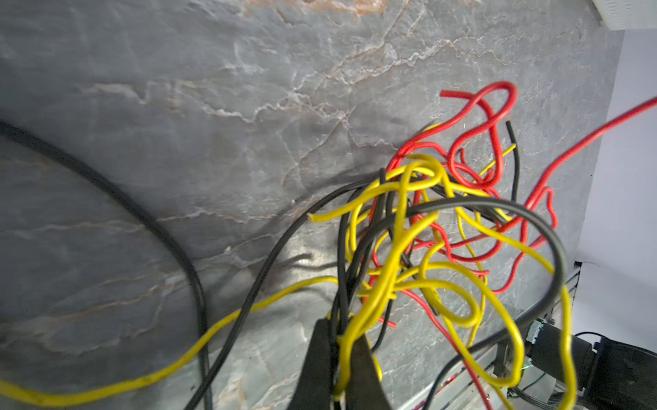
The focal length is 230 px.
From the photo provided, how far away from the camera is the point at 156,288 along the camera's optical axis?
8.6cm

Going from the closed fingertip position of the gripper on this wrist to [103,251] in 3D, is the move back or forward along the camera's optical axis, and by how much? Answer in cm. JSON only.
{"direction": "back", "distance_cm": 1.8}

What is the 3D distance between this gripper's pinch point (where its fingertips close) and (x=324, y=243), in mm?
43

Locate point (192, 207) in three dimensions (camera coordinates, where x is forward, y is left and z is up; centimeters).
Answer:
(8.8, 5.4, -0.2)

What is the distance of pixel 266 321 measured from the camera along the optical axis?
0.113 meters

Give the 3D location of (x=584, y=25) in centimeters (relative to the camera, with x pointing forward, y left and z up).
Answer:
(29.5, -32.2, 21.2)

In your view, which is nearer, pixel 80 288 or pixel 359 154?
pixel 80 288

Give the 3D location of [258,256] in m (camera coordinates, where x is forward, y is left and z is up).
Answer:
(0.106, 0.034, -0.024)

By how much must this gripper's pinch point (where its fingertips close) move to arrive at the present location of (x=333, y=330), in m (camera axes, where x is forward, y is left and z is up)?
(-0.013, -0.001, 0.008)

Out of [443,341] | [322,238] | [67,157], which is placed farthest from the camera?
[443,341]

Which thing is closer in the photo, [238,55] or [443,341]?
[238,55]

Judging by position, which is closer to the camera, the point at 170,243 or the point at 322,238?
the point at 170,243

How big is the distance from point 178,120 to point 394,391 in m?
0.222

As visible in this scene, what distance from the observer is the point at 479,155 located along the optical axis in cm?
19.9

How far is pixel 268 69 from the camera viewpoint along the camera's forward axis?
96mm

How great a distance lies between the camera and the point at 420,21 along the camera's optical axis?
0.138 metres

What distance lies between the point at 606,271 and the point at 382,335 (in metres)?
0.648

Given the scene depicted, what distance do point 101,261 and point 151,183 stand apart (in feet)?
0.093

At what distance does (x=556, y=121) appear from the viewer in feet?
0.957

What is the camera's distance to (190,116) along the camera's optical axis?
3.29 inches

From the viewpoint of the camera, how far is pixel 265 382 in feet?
0.386

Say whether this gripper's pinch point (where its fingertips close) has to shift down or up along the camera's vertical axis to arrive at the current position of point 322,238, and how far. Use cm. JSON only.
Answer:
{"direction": "up", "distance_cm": 3.2}

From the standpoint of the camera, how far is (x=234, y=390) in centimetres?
10.9

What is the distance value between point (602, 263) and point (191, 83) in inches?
30.28

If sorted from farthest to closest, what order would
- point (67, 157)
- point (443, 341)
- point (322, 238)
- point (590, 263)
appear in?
point (590, 263)
point (443, 341)
point (322, 238)
point (67, 157)

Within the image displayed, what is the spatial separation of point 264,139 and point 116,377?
0.099 metres

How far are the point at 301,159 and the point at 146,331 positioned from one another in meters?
0.088
